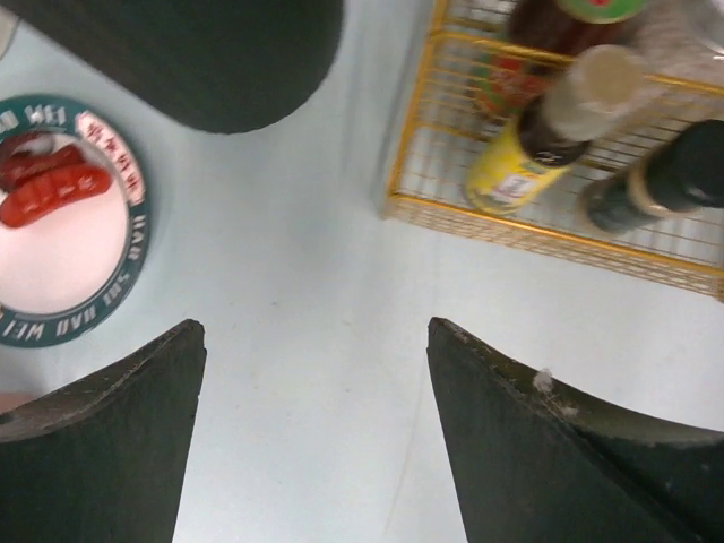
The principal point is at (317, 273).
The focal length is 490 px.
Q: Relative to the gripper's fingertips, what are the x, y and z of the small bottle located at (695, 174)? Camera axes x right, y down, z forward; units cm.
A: 17.4, -6.2, 7.1
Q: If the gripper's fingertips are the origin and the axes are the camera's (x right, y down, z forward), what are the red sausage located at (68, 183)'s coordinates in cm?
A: -19.0, -8.6, 22.1
